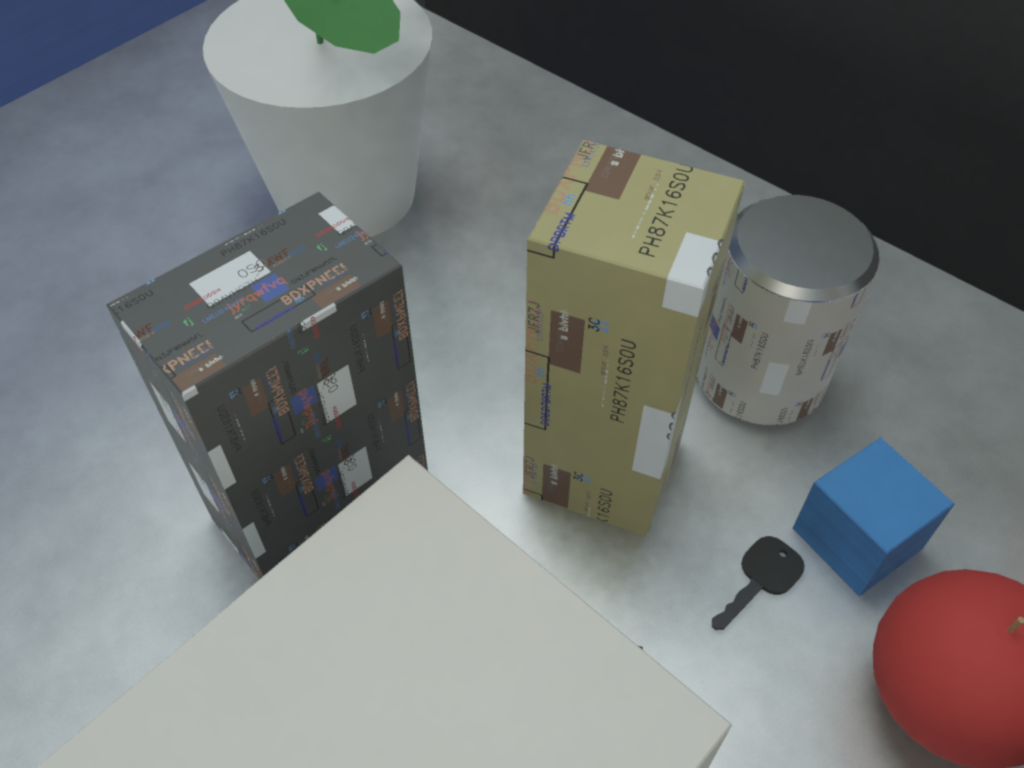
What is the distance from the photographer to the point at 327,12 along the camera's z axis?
16.56 inches

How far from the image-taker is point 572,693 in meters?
0.36

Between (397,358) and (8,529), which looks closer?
(397,358)

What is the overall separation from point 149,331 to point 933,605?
13.16 inches

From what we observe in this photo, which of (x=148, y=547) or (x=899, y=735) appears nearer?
(x=899, y=735)

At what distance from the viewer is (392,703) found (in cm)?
35.4

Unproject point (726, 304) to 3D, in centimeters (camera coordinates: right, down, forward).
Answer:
(10.9, -4.1, 49.2)

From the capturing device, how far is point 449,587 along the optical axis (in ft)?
1.25

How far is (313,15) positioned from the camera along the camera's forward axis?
1.383ft

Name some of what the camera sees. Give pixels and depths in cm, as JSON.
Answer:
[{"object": "box", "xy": [618, 327], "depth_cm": 38.3}, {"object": "block", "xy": [871, 515], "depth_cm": 45.2}]

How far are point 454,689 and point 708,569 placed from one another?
17.8 centimetres

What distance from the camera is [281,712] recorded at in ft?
1.15

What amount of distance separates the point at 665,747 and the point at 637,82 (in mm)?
699

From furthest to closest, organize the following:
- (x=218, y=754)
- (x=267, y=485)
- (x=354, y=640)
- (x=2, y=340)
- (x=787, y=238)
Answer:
(x=2, y=340), (x=787, y=238), (x=267, y=485), (x=354, y=640), (x=218, y=754)

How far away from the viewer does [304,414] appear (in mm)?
402

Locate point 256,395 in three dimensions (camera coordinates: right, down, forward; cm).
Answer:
(-9.9, 0.4, 37.3)

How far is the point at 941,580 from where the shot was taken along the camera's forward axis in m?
0.41

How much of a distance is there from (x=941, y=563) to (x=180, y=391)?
37.6cm
